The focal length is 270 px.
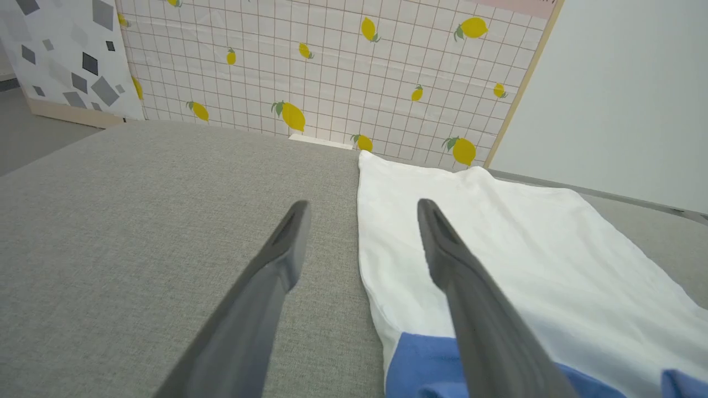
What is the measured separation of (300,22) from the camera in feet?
2.533

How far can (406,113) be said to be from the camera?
878 mm

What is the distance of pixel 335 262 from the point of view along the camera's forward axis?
0.228 metres

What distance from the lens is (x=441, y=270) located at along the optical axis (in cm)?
8.4

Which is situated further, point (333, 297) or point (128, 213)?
point (128, 213)

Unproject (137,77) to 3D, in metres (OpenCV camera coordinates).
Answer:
(-0.755, -0.391, 0.922)

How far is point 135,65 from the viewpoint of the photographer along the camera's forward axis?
2.950 ft

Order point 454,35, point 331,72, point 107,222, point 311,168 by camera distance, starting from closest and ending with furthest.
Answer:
point 107,222 → point 311,168 → point 454,35 → point 331,72

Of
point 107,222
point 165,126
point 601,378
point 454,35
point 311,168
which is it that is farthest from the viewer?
point 454,35

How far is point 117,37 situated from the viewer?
2.791ft

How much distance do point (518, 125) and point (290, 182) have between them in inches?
39.93

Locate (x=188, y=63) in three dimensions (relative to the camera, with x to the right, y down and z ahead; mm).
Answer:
(-539, -413, 876)

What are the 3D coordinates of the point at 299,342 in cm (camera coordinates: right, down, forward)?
(-3.4, 10.0, 17.2)

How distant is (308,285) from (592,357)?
0.716ft

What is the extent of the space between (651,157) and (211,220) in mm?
1521

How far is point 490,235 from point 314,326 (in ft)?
0.672

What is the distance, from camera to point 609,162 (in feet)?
3.413

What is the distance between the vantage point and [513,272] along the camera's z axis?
0.795 ft

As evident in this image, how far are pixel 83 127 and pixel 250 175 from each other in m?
1.224

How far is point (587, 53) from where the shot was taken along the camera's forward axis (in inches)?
33.56

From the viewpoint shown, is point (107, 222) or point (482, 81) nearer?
point (107, 222)

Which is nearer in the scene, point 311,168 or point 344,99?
point 311,168

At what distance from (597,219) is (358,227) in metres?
0.341
